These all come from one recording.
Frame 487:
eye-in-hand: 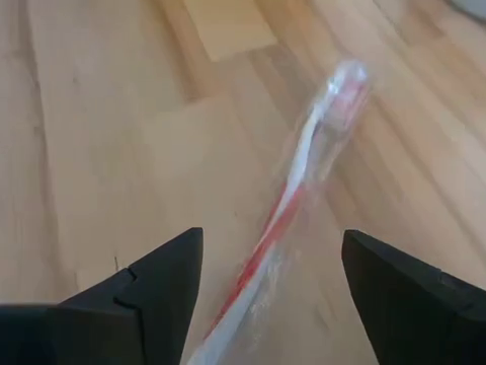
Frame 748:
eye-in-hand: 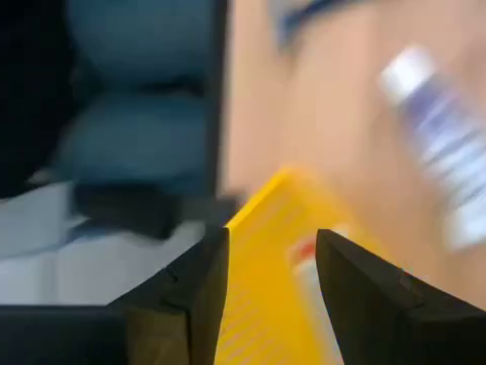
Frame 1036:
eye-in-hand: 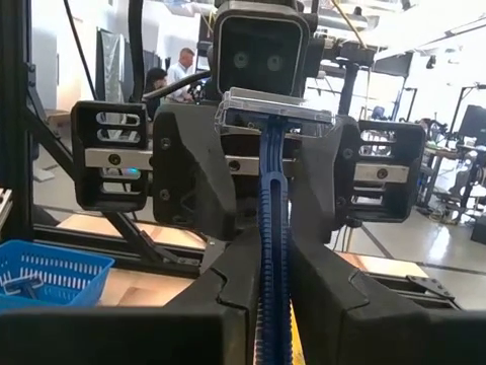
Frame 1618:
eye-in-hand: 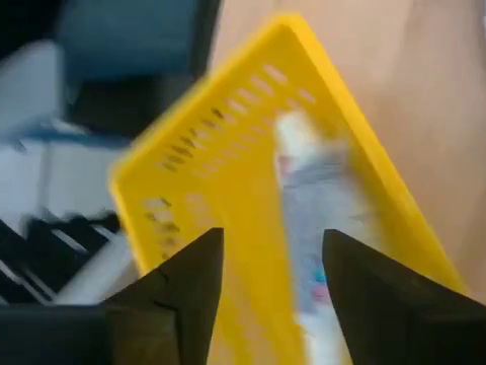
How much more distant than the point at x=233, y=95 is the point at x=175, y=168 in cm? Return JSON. {"estimate_cm": 3}
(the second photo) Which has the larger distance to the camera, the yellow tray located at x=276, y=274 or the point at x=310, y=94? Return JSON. {"estimate": "point at x=310, y=94"}
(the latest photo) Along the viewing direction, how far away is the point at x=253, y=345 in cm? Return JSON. {"estimate_cm": 16}
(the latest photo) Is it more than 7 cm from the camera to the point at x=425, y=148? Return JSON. {"estimate": true}
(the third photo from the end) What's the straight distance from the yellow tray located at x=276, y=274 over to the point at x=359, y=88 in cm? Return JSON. {"estimate_cm": 12}
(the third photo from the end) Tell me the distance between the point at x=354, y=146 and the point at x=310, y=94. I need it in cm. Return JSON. {"estimate_cm": 5}
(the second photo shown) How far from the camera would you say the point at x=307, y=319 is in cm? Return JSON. {"estimate_cm": 19}
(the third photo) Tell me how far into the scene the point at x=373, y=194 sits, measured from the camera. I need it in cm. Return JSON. {"estimate_cm": 18}
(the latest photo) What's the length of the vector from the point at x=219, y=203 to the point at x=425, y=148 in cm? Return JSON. {"estimate_cm": 10}
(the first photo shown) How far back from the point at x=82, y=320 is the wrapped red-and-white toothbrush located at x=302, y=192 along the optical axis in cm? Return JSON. {"estimate_cm": 10}
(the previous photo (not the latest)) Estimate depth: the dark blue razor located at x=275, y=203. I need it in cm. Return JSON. {"estimate_cm": 10}
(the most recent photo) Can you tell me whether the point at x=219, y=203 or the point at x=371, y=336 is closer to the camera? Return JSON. {"estimate": "point at x=371, y=336"}
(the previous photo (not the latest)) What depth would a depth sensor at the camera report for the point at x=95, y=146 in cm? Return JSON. {"estimate_cm": 17}
